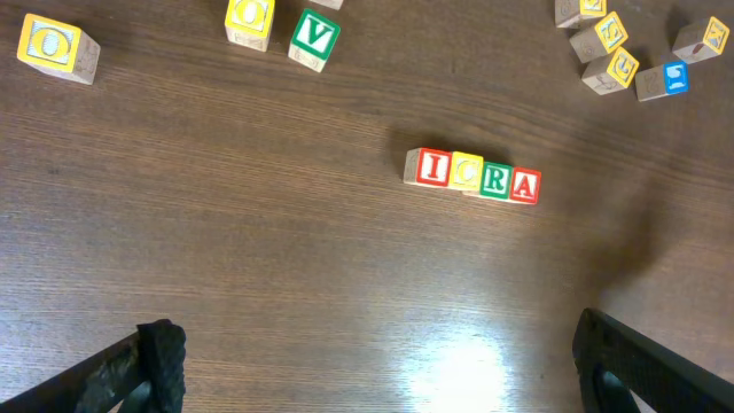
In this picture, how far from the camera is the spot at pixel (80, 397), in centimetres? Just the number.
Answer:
6.4
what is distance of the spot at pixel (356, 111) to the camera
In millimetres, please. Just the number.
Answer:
323
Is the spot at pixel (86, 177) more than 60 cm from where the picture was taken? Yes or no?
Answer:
no
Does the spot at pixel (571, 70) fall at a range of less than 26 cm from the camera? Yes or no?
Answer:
no
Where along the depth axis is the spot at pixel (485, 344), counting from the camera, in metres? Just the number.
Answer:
0.369
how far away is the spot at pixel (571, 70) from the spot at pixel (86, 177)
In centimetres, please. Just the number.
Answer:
44.7
